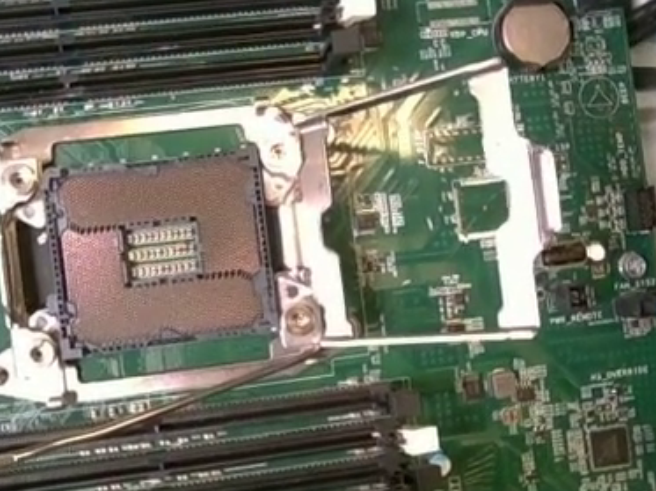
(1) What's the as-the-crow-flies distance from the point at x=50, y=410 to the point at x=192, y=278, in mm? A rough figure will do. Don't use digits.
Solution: Fifty-three millimetres.
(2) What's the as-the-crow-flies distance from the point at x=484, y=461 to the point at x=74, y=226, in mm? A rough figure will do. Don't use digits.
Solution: One hundred thirty-five millimetres.
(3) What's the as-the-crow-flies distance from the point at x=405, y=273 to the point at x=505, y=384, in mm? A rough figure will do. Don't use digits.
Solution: Forty-three millimetres.
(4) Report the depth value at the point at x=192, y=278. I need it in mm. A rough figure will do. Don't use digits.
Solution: One hundred ninety-one millimetres.
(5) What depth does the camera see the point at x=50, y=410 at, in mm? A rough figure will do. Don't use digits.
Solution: One hundred eighty-four millimetres.
